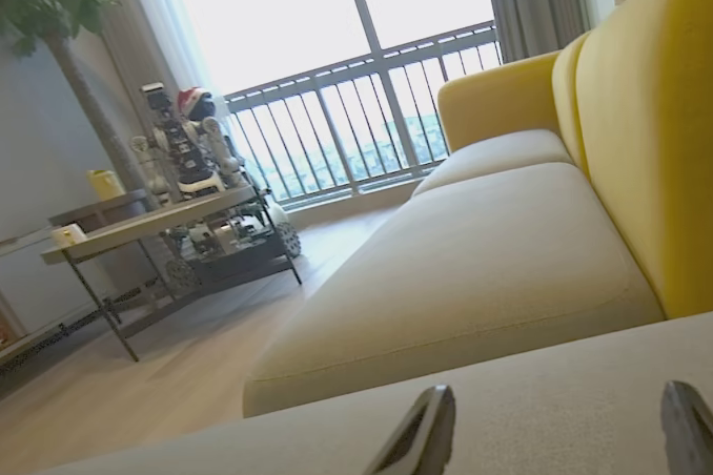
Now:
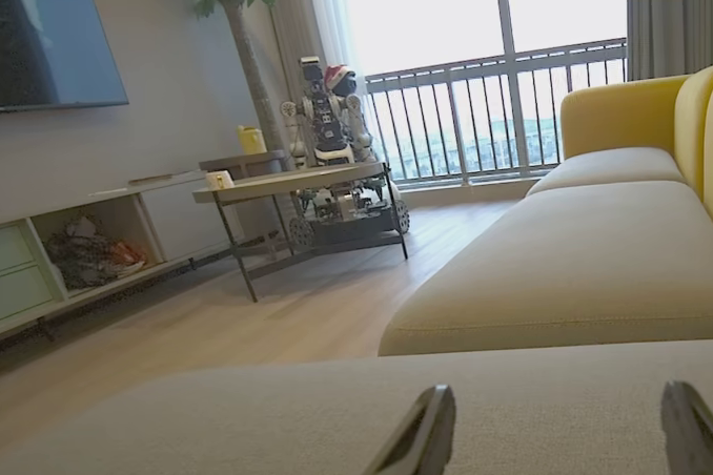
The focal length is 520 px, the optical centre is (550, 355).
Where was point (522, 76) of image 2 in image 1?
[393, 72]
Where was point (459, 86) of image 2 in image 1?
[328, 92]
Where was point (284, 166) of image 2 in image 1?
[147, 206]
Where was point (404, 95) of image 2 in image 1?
[271, 109]
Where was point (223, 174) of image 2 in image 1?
[71, 229]
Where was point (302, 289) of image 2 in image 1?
[188, 337]
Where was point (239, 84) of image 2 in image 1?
[80, 124]
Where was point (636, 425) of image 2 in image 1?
[490, 474]
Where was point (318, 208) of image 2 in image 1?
[196, 245]
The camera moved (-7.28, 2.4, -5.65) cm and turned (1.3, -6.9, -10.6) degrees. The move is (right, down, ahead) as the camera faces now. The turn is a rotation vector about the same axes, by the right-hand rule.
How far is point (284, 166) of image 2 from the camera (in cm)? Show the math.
In image 1: (147, 206)
Lens distortion: too large to triangulate
Depth by eye ≈ 301.3 cm
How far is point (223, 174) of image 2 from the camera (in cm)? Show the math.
In image 1: (71, 229)
Lens distortion: too large to triangulate
Depth by eye ≈ 211.5 cm
